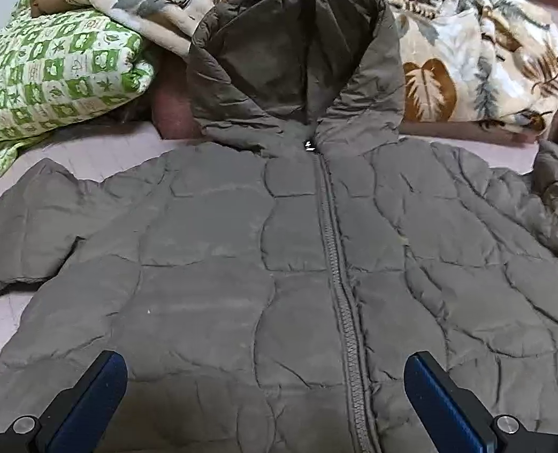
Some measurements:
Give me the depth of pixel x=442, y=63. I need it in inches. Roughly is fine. ~18in
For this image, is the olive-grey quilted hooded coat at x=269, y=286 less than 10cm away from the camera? no
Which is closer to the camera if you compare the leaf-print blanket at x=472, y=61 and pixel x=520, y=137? the leaf-print blanket at x=472, y=61
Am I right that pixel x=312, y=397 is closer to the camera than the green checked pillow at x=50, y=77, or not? yes
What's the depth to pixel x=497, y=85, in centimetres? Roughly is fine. ~46cm
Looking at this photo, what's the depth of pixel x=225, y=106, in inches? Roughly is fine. ~16in
